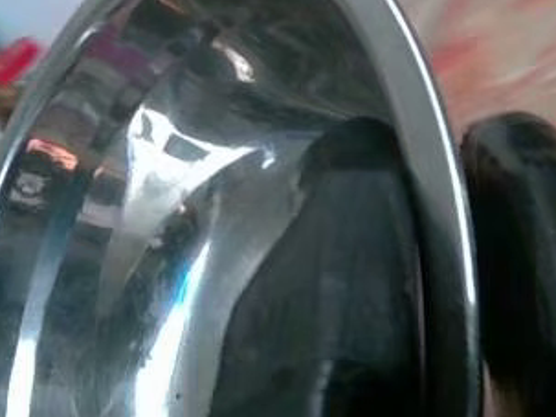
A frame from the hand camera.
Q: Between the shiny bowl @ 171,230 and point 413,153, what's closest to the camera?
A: point 413,153
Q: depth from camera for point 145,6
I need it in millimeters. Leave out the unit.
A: 153
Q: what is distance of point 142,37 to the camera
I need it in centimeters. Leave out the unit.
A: 16.0
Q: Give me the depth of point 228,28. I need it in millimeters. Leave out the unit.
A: 147
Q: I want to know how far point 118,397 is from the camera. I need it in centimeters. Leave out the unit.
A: 17.6
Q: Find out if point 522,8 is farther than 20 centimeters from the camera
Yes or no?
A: Yes
